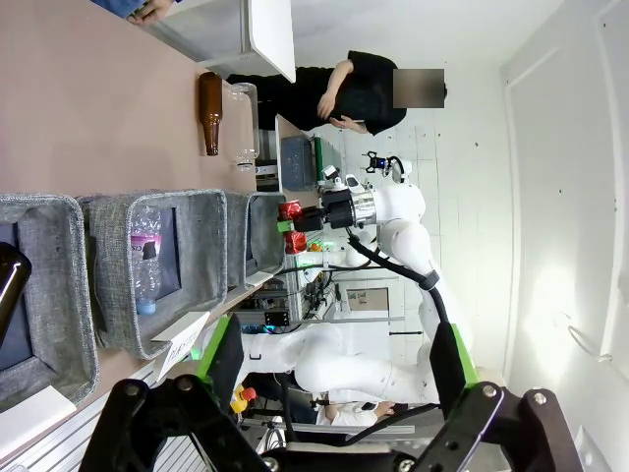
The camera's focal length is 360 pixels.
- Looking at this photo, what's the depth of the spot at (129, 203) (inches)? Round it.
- I'd estimate 15 in.
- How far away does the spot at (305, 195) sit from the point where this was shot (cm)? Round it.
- About 239 cm.
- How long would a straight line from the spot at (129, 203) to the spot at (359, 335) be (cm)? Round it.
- Somewhere around 218 cm.
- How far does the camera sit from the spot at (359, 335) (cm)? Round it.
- About 238 cm from the camera.
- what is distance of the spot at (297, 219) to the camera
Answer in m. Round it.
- Roughly 0.78 m.
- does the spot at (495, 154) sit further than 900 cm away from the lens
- nope
